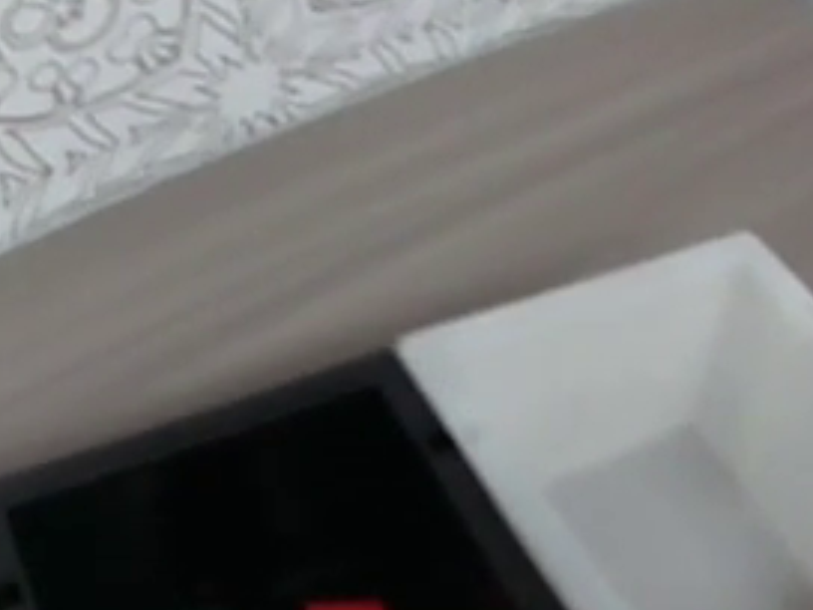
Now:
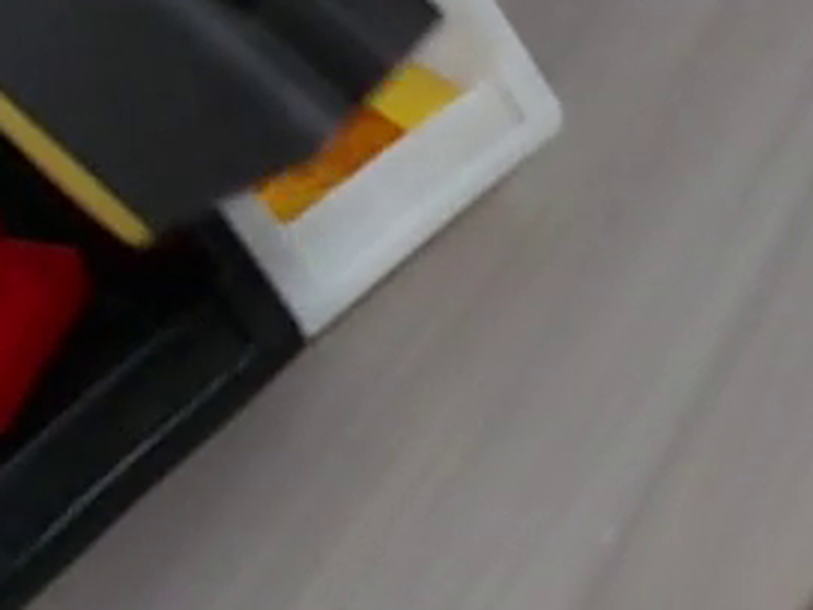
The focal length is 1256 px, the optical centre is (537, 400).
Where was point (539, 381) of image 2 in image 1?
out of view
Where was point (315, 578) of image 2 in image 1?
out of view
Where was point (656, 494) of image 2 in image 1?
out of view
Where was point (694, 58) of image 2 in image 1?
out of view
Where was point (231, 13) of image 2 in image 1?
out of view
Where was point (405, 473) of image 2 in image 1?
out of view
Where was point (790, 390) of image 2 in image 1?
out of view
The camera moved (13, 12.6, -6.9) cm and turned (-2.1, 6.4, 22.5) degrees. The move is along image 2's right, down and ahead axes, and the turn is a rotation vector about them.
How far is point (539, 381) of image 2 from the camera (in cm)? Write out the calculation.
Match in image 1: out of view, so can't triangulate
Depth ≈ 36.6 cm
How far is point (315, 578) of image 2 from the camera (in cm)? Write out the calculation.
Match in image 1: out of view, so can't triangulate
Depth ≈ 32.5 cm
